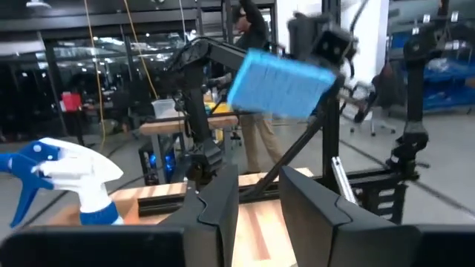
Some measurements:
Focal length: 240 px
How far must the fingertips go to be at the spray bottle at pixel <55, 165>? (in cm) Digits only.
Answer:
20.6
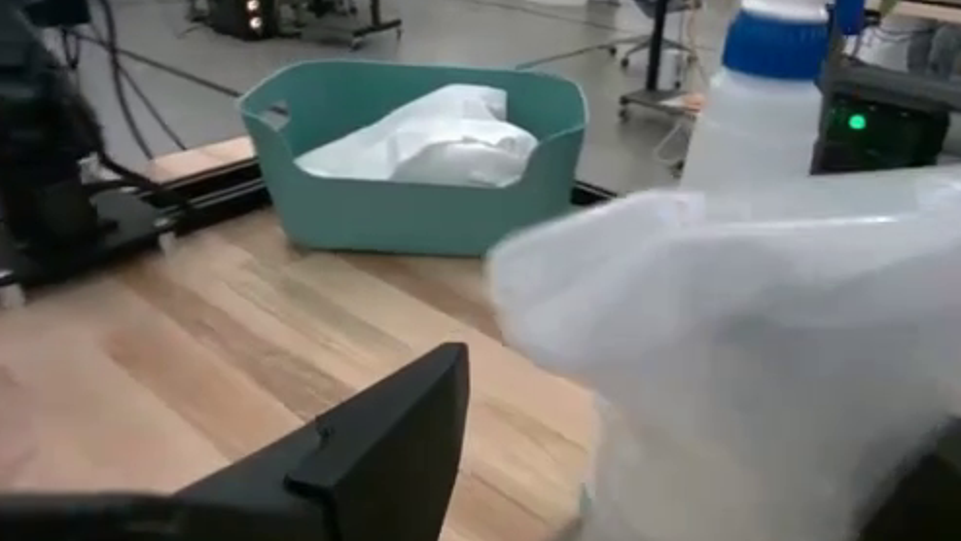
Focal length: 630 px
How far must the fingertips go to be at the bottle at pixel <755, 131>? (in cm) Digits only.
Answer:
12.7
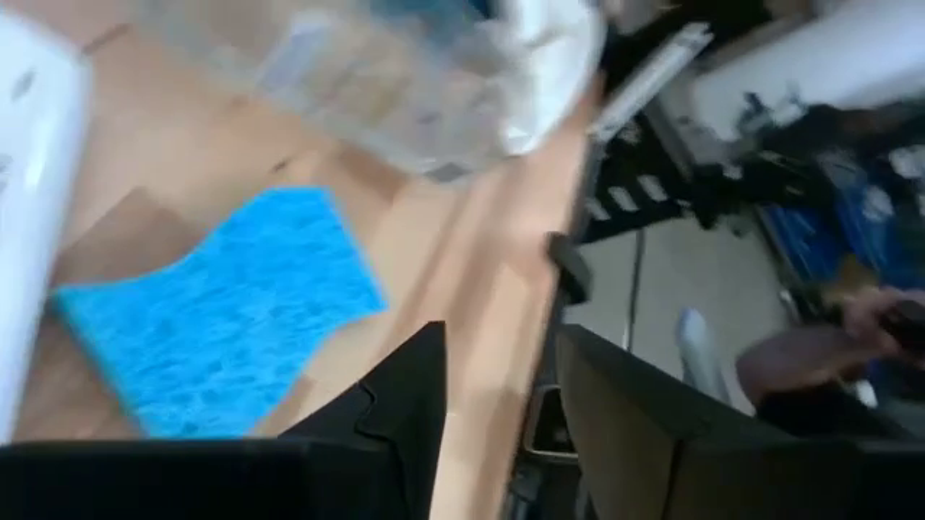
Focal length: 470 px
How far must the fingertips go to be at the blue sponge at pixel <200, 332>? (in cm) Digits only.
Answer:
11.0
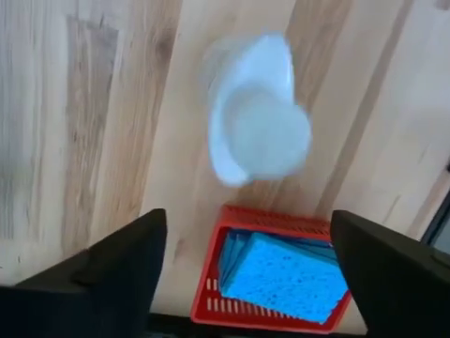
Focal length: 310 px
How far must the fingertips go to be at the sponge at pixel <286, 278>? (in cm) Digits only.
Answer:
17.7
